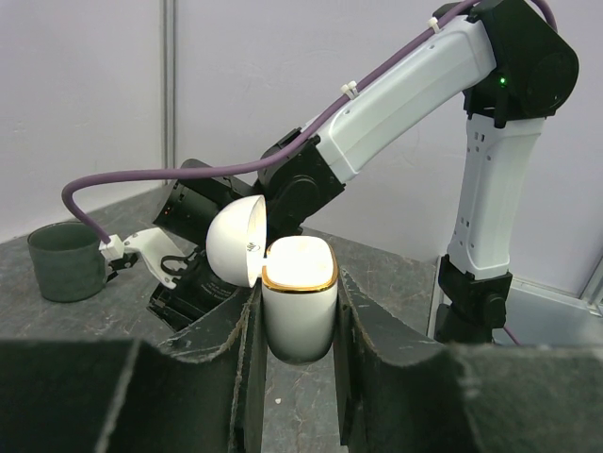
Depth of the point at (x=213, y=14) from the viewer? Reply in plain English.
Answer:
The depth at the point at (x=213, y=14) is 82.0 cm.
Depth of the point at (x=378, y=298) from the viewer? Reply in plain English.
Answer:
The depth at the point at (x=378, y=298) is 64.1 cm.
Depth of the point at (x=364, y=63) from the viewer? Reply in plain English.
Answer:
The depth at the point at (x=364, y=63) is 74.1 cm.
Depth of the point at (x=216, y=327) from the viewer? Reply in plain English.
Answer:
The depth at the point at (x=216, y=327) is 8.7 cm.
